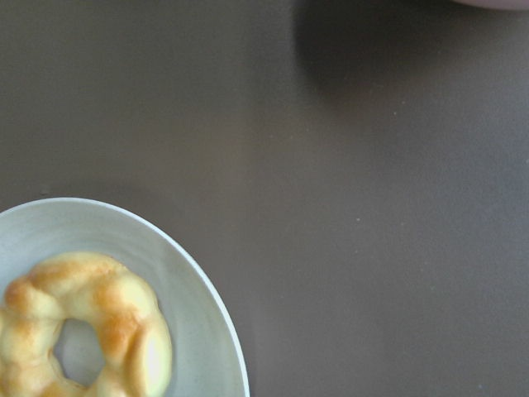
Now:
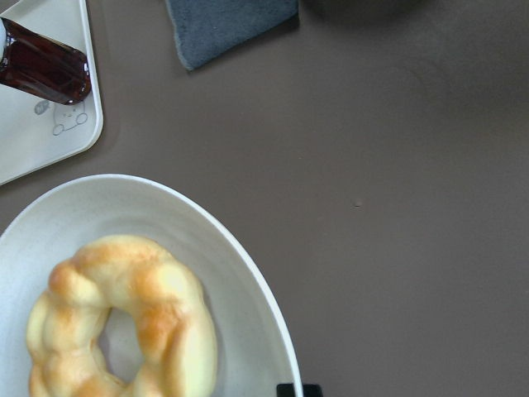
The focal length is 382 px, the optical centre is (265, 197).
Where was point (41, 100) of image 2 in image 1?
out of view
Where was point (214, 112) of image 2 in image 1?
out of view
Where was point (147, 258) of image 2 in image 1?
moved
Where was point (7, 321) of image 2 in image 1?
out of view
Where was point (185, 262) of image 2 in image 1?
moved
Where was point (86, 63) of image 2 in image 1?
out of view
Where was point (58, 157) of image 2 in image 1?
out of view
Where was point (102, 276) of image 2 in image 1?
moved
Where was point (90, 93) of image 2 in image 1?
out of view
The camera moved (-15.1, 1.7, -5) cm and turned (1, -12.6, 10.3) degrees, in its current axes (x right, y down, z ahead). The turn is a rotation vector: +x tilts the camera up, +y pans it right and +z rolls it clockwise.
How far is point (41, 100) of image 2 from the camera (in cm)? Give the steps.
Same point in image 1: out of view, so can't triangulate
Estimated depth ≈ 47.7 cm
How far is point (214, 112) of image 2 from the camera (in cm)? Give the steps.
Same point in image 1: out of view, so can't triangulate
Estimated depth ≈ 36.8 cm
